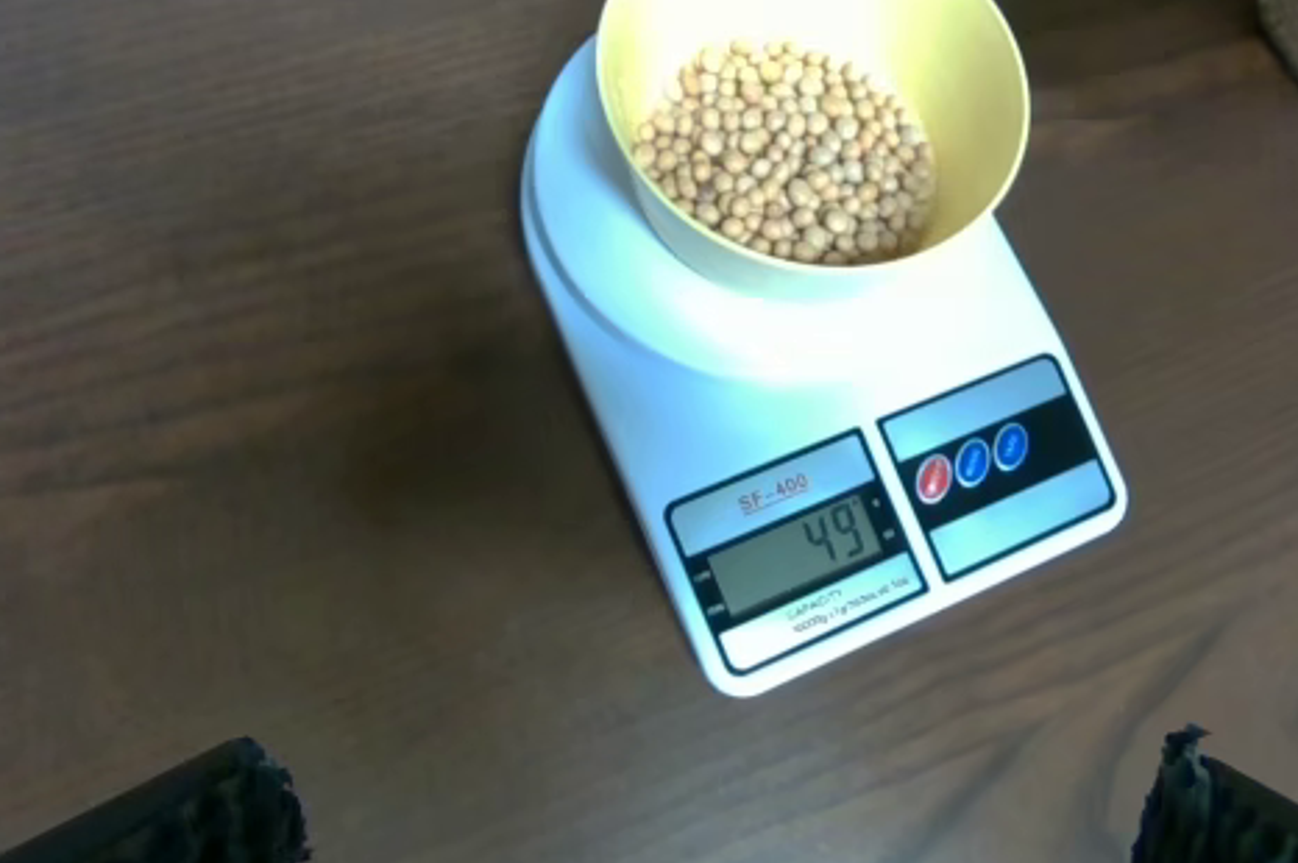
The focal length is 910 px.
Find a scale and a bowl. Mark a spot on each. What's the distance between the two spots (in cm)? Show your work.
Scale: pixel (859, 444), depth ~ 28.1 cm
Bowl: pixel (926, 37), depth ~ 27.3 cm
Offset across the image ~ 12.5 cm
Depth offset = 28.1 - 27.3 = 0.8 cm
Total distance = sqrt(offset across the image**2 + depth offset**2) = sqrt(12.5**2 + 0.8**2) = 12.5 cm
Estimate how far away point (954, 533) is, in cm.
28.2
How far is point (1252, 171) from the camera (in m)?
0.355
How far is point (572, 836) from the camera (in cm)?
26.1
